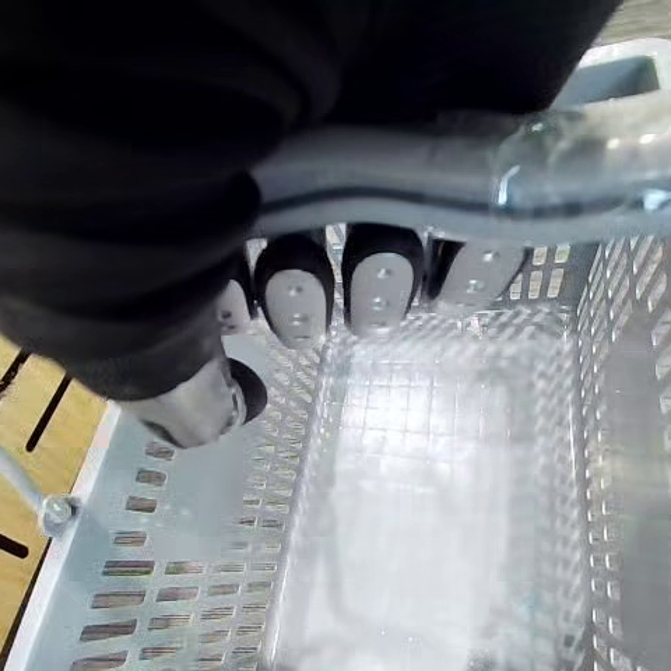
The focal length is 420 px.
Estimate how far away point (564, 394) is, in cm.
30.8
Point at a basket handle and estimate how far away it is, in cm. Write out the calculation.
Position in the image: (590, 167)
Endpoints: (499, 118), (514, 244)
Span in the image = √((514 - 499)² + (244 - 118)²) = 127 px
Physical span ≈ 1.9 cm
Distance from the camera = focal length · physical span / span in the image = 420 · 1.9 / 127 = 6.3 cm
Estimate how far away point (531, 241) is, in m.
0.068
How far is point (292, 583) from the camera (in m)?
0.321
